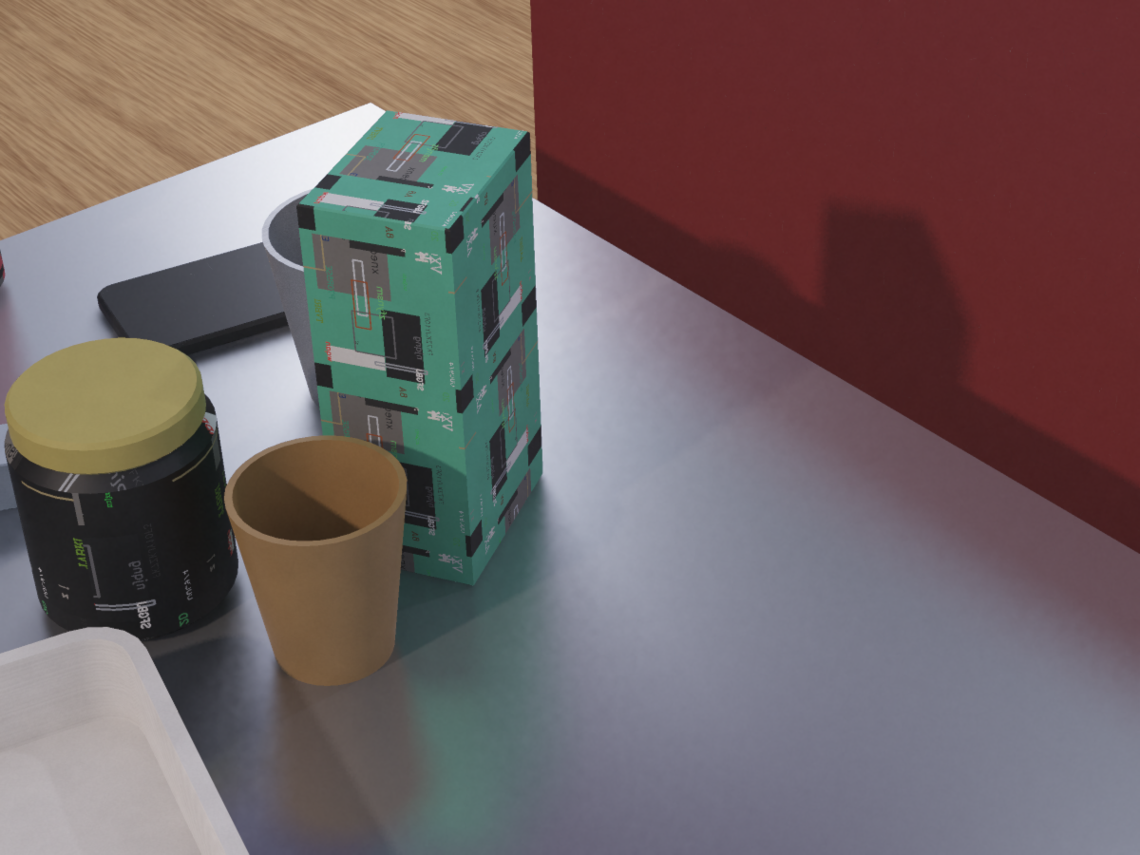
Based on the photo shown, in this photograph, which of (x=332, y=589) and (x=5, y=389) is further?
(x=5, y=389)

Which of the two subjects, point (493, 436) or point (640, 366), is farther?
point (640, 366)

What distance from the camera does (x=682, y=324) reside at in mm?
1018

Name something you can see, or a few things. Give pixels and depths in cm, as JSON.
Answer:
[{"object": "cup", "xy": [329, 580], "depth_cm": 76.8}]

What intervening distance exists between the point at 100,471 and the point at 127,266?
12.51 inches

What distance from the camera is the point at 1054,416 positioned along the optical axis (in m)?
1.065

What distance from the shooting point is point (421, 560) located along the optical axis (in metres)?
0.859

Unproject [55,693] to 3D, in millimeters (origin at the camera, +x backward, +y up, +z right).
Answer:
(-776, -101, -196)

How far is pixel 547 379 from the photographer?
981 mm

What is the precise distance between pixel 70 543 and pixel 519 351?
0.199m

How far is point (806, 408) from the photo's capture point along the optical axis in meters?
0.956

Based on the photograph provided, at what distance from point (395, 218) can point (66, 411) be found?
15.1 centimetres

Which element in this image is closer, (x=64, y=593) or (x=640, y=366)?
(x=64, y=593)

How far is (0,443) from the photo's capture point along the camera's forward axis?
90.6 cm

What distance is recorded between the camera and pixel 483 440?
2.735ft

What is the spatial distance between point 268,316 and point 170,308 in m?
0.051

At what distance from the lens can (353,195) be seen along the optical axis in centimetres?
77.9

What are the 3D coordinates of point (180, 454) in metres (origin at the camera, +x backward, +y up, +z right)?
(-0.795, -0.011, -0.152)
